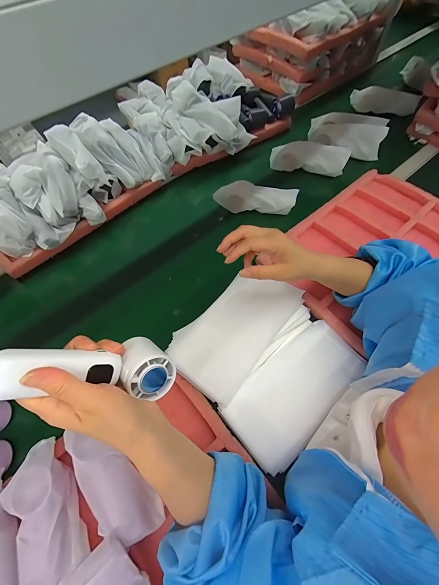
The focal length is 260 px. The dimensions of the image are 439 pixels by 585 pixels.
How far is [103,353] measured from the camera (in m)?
0.249

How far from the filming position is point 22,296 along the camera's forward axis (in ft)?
2.072

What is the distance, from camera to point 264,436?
1.269 feet

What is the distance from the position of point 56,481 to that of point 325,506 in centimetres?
34.4

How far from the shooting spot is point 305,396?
0.415m

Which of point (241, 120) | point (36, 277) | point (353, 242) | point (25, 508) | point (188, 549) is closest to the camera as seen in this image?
point (188, 549)

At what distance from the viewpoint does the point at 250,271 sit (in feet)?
1.182

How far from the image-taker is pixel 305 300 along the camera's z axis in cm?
48.3

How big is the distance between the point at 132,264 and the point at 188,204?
347 millimetres

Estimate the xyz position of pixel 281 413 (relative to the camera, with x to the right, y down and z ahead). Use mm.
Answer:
(98, 192, 404)

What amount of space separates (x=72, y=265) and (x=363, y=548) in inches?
28.71

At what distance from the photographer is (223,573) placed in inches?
9.00

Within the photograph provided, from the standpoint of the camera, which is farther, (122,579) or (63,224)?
(63,224)

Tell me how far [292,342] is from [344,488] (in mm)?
234

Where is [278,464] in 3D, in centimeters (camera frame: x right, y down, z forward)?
(8.5, 24.8, 36.8)

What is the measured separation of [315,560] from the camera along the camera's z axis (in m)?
0.178

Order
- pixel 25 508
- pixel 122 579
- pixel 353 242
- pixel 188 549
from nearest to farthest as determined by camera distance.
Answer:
pixel 188 549
pixel 122 579
pixel 25 508
pixel 353 242

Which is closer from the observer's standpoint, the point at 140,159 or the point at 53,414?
the point at 53,414

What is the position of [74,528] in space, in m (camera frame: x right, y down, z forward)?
(-0.191, 0.311, 0.337)

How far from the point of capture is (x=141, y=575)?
302mm

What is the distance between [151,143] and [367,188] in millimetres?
585

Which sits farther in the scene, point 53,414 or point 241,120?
point 241,120

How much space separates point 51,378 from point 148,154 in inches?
25.28
